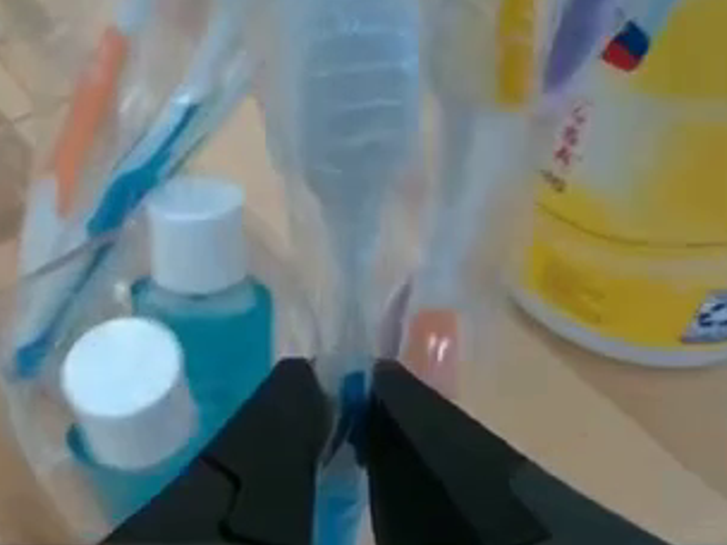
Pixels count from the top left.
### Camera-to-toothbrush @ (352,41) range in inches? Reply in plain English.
The depth is 3.5in.

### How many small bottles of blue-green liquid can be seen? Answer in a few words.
Two bottles

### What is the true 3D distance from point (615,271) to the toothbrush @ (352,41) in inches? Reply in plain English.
My estimate is 6.4in.

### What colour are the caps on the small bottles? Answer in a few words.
They are white

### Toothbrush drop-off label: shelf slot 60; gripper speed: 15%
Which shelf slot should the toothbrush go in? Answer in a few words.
Shelf slot 60

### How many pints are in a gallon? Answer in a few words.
Eight pints

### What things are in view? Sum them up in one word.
Toiletries

